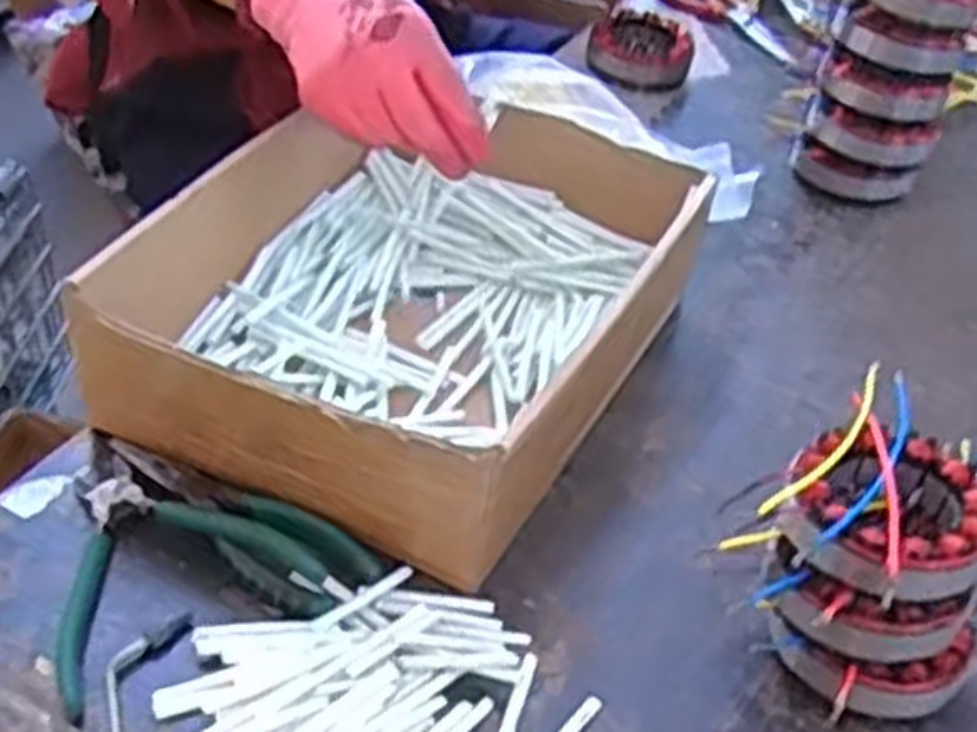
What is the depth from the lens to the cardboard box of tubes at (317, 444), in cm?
68.5
